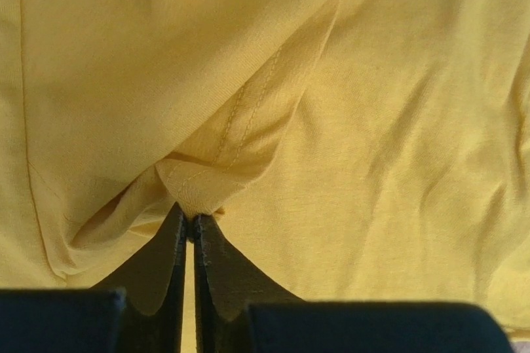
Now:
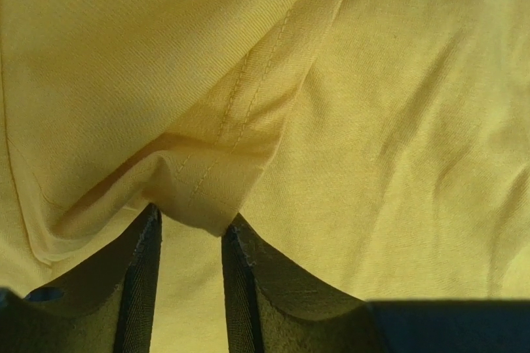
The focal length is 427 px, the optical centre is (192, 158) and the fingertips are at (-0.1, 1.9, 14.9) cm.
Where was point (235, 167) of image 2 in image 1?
[230, 186]
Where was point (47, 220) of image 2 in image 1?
[66, 235]
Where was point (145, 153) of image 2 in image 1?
[152, 172]
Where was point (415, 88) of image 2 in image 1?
[398, 114]
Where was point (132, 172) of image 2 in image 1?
[140, 190]
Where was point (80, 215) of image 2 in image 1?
[96, 229]
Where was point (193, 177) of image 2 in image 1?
[193, 194]
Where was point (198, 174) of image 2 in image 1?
[197, 191]
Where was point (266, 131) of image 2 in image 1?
[260, 153]
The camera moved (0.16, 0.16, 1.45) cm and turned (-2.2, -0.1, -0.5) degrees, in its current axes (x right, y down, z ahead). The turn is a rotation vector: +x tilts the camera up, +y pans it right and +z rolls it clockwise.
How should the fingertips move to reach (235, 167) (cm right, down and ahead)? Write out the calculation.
In image 1: (230, 186)
Lens distortion: small
With the camera's turn undone = (230, 186) rotated by (2.2, 0.1, 0.5) degrees = (231, 170)
Parallax in x = 231 - 235 = -4 px, too small to triangulate
Depth ≈ 15.0 cm
Right of the camera = (x - centre x) · depth / focal length = (235 - 192) · 15.0 / 427 = 1.5 cm
Down from the camera = (y - centre y) · depth / focal length = (167 - 158) · 15.0 / 427 = 0.3 cm
Offset = (right, down, depth) - fingertips = (1.5, 0.3, 15.0) - (-0.1, 1.9, 14.9) = (1.6, -1.6, 0.1) cm
Between the fingers? maybe
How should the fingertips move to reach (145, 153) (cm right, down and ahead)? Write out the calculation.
In image 1: (152, 172)
Lens distortion: small
With the camera's turn undone = (152, 172) rotated by (2.2, 0.1, 0.5) degrees = (153, 155)
Parallax in x = 153 - 145 = 8 px, too small to triangulate
Depth ≈ 14.6 cm
Right of the camera = (x - centre x) · depth / focal length = (145 - 192) · 14.6 / 427 = -1.6 cm
Down from the camera = (y - centre y) · depth / focal length = (153 - 158) · 14.6 / 427 = -0.2 cm
Offset = (right, down, depth) - fingertips = (-1.6, -0.2, 14.6) - (-0.1, 1.9, 14.9) = (-1.5, -2.1, -0.3) cm
Between the fingers? maybe
